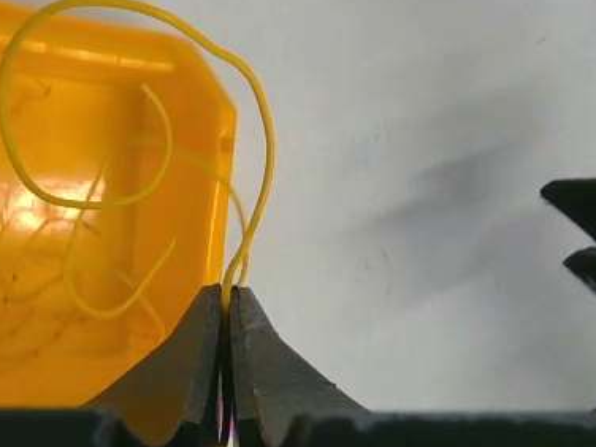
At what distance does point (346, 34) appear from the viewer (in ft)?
1.307

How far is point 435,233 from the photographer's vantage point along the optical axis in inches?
18.17

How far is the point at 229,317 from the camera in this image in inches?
4.80

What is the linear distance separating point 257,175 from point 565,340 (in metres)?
0.355

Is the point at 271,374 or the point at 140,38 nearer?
the point at 271,374

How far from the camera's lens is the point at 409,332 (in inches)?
17.95

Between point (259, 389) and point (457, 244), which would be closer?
point (259, 389)

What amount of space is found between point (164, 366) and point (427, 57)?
390 millimetres

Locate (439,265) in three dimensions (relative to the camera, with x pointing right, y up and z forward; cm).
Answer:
(10.3, -3.1, 46.8)

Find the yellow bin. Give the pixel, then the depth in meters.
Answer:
(181, 108), 0.292 meters

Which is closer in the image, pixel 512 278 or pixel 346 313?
pixel 346 313

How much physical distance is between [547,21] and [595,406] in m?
0.356

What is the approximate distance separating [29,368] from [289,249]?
0.543ft

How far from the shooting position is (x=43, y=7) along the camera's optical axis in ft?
0.949

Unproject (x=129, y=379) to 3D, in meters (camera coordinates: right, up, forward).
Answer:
(-0.024, -0.023, 0.088)

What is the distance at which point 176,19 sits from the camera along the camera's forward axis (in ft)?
1.083

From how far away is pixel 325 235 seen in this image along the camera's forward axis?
1.321 feet

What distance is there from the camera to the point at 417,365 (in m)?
0.464
